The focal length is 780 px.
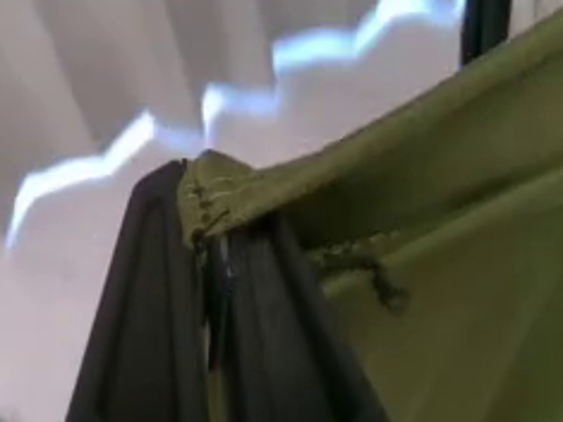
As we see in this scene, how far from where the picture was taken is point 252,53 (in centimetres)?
150.2

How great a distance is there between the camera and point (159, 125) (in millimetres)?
1529

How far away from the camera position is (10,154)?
138.9cm

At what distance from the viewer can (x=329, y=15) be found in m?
1.596

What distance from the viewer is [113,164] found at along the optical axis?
1506 mm

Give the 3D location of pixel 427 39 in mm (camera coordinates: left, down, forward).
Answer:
(-284, -344, 1647)

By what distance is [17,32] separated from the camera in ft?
4.080

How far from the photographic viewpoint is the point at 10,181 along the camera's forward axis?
141.2 cm

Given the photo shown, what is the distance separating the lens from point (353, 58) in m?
1.630

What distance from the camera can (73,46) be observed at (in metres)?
1.318

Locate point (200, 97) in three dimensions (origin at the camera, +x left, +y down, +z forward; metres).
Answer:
(0.159, -0.220, 1.504)
